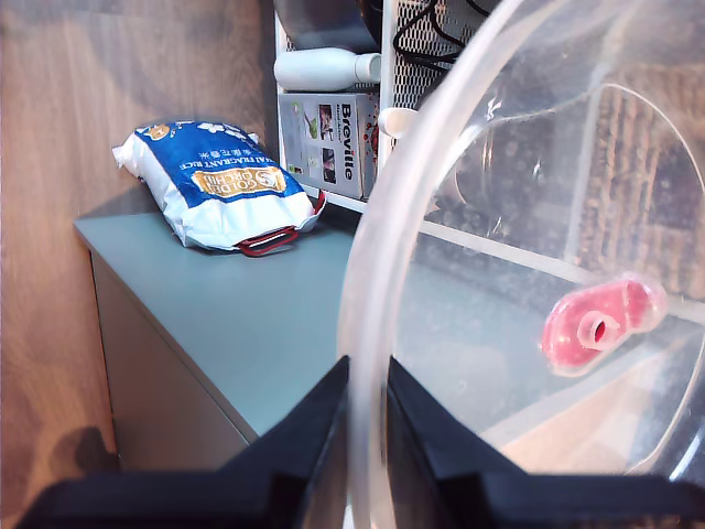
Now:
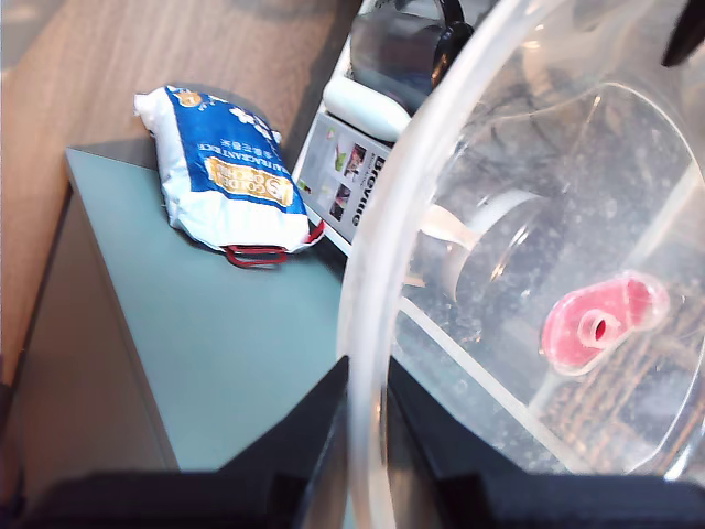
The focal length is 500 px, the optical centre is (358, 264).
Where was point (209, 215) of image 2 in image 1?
[214, 223]
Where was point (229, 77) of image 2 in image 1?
[188, 100]
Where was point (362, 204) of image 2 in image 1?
[348, 156]
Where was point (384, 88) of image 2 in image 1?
[326, 42]
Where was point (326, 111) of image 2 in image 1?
[284, 90]
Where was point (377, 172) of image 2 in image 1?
[347, 119]
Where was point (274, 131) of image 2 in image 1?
[250, 133]
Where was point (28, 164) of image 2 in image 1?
[47, 248]
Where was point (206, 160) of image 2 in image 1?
[192, 176]
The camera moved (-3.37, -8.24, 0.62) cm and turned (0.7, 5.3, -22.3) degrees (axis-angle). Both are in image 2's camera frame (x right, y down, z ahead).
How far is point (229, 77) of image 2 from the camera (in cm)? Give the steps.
Match in image 1: (188, 100)
Lens distortion: small
Without the rotation = (188, 100) rotated by (-0.7, -5.3, 22.3) degrees = (214, 39)
Parallax in y = 39 - 77 = -38 px
Pixels from centre = 39 - 264 = -225 px
Depth = (focal length × move down - pixels from centre × move ahead) / parallax = (500 × (-8.24) - (-225) × 0.62) / (-38) = (-4120 - (-139.5)) / (-38) = -3980.5 / (-38) = 104.8 cm
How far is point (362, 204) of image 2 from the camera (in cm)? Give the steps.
Match in image 1: (348, 156)
Lens distortion: small
Without the rotation = (348, 156) rotated by (-0.7, -5.3, 22.3) degrees = (343, 157)
Parallax in y = 157 - 204 = -47 px
Pixels from centre = 157 - 264 = -107 px
Depth = (focal length × move down - pixels from centre × move ahead) / parallax = (500 × (-8.24) - (-107) × 0.62) / (-47) = (-4120 - (-66.34)) / (-47) = -4053.66 / (-47) = 86.2 cm
